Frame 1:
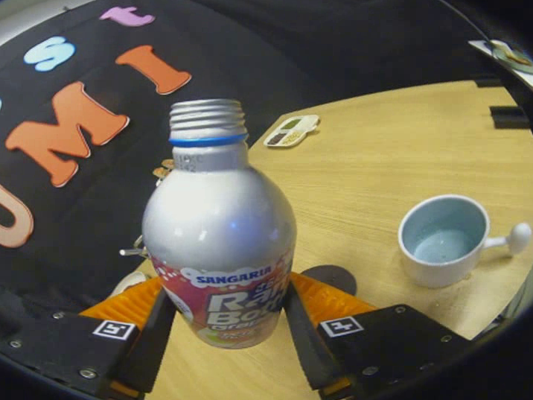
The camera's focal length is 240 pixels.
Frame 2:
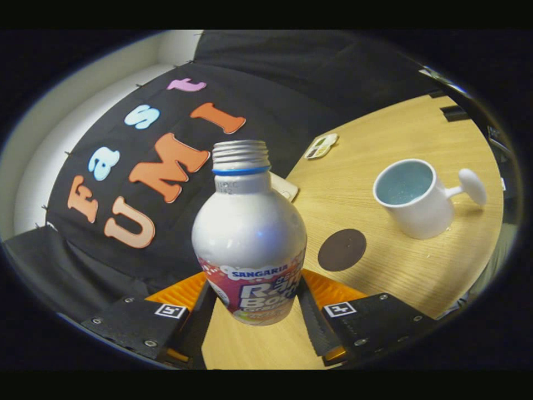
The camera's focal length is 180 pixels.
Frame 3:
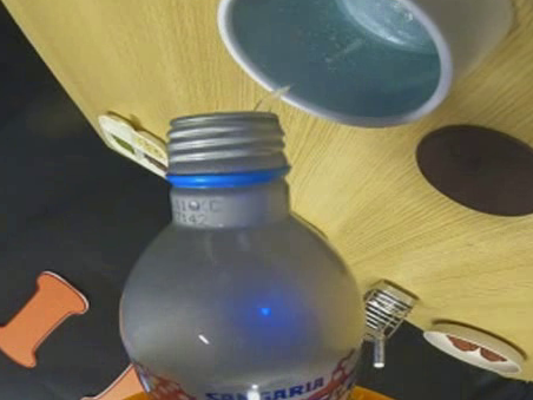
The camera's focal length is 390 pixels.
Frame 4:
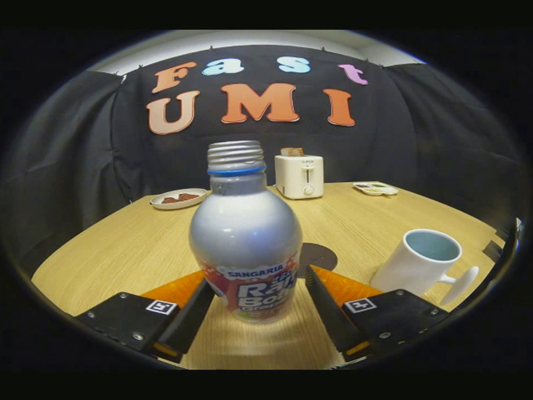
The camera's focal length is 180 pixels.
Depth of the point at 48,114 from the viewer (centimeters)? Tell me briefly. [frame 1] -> That's 39.8 cm.
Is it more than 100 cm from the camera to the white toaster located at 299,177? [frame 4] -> no
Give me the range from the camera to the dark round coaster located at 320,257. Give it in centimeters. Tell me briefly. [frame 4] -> 20.7 cm.
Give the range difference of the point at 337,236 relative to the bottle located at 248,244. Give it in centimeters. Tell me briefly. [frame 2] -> 16.6 cm farther.
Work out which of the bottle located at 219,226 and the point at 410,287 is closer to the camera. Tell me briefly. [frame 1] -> I'd say the bottle located at 219,226.
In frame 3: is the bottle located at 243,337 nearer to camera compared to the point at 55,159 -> yes
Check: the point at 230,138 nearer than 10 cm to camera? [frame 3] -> yes
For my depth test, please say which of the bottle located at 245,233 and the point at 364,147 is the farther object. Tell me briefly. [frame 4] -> The point at 364,147, it's more distant.
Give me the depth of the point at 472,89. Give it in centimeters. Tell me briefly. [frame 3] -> Depth: 15.1 cm.
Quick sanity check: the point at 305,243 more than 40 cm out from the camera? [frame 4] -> no
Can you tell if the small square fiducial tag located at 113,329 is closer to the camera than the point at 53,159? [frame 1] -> yes
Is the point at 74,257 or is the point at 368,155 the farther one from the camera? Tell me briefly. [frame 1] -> It's the point at 74,257.
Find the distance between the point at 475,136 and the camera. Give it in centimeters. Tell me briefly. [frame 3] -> The point at 475,136 sits about 17.3 cm away.
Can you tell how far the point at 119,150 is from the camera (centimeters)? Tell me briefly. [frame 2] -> 57.2 cm from the camera.
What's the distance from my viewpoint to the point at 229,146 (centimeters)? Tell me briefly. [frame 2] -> Its depth is about 8.0 cm.
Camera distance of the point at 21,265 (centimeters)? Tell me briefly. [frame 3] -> Depth: 56.5 cm.
